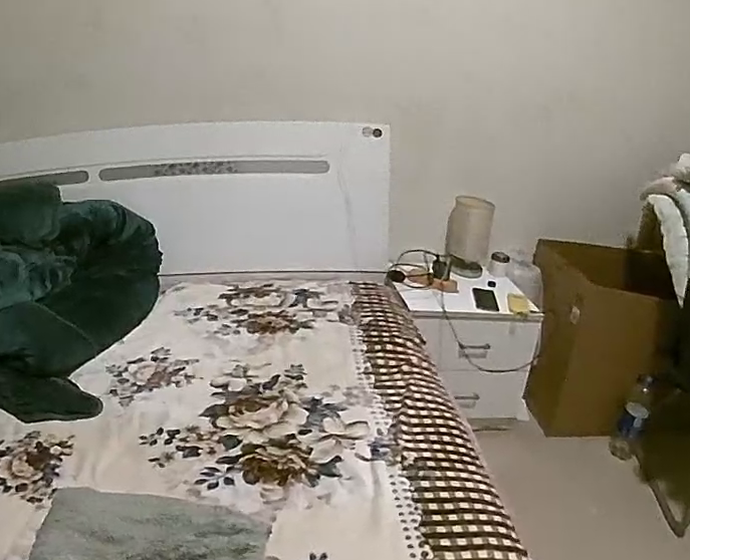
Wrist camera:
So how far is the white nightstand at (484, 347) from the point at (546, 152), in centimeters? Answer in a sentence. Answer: A string stretched from the white nightstand at (484, 347) to the point at (546, 152) would measure 76 centimeters.
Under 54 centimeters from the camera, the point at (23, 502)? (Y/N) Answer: N
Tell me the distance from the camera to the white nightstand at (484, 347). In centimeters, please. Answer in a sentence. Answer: The distance between the lens and the white nightstand at (484, 347) is 200 centimeters.
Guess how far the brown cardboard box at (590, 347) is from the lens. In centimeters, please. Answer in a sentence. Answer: From where the picture was taken, the brown cardboard box at (590, 347) is about 201 centimeters away.
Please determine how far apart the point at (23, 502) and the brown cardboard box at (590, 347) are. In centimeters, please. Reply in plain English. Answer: Straight-line distance, the point at (23, 502) to the brown cardboard box at (590, 347): 178 centimeters.
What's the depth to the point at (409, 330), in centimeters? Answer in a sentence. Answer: Seen from the camera, the point at (409, 330) lies at a depth of 171 centimeters.
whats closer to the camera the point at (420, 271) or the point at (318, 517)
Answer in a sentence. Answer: For the point at (420, 271) versus the point at (318, 517), closer to the camera is the point at (318, 517).
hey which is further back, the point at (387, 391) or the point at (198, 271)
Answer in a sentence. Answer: Of the two, the point at (387, 391) and the point at (198, 271), the farther is the point at (198, 271).
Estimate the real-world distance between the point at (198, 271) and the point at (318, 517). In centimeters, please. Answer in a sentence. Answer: The estimated distance from the point at (318, 517) to the point at (198, 271) is 121 centimeters.
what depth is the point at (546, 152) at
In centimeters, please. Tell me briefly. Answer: The depth at the point at (546, 152) is 215 centimeters.
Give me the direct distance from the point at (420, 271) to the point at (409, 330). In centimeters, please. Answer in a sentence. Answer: The distance of the point at (420, 271) from the point at (409, 330) is about 45 centimeters.
